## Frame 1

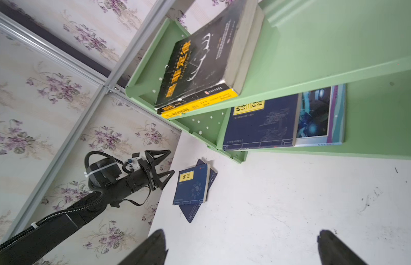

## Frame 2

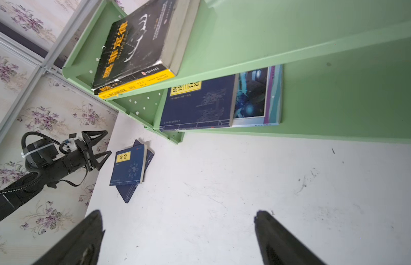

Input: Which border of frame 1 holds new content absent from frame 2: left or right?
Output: Left
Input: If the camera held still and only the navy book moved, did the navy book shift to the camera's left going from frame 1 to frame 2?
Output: Yes
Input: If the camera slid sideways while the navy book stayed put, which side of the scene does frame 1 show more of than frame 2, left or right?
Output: Left
